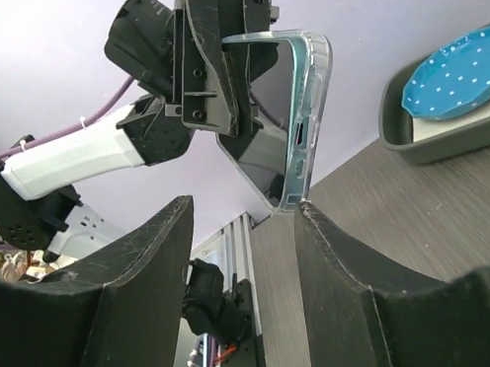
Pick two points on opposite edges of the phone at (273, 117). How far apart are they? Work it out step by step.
True size: about 7.3 cm
Opposite edges: (269, 205), (278, 32)
Size in pixels = sqrt((278 - 269)^2 + (205 - 32)^2) = 173 px
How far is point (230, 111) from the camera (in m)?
0.218
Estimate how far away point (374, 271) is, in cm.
7.9
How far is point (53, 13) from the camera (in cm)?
67.9
